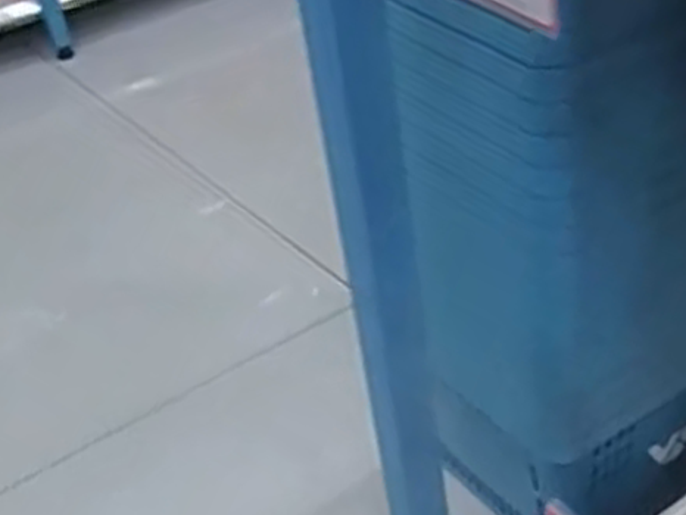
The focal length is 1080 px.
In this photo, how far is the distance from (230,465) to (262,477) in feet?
0.140

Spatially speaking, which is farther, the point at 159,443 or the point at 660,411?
the point at 159,443

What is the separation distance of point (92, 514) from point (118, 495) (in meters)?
0.034

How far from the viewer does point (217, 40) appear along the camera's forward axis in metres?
2.199

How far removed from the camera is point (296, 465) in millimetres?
1198

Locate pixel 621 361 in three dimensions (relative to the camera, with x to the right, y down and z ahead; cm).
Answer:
(21.6, 8.0, 82.1)

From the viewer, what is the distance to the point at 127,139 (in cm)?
219.1

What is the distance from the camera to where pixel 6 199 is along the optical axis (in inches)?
82.40

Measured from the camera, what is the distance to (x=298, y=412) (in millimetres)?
1235

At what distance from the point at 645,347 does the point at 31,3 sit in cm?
154.6

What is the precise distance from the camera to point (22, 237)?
205.5 cm

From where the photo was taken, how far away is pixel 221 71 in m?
2.215

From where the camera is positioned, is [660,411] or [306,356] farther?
[306,356]

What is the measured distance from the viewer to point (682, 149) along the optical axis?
72.3cm

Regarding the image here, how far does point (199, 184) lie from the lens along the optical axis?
2.166m

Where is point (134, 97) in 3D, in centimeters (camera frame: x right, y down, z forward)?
(-39.4, -30.1, 219.1)

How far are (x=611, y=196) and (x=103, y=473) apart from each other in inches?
28.74

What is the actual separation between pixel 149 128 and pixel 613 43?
1.636 metres

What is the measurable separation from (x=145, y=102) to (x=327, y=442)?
3.818 ft

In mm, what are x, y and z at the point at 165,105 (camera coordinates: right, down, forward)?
(-339, -290, 2208)
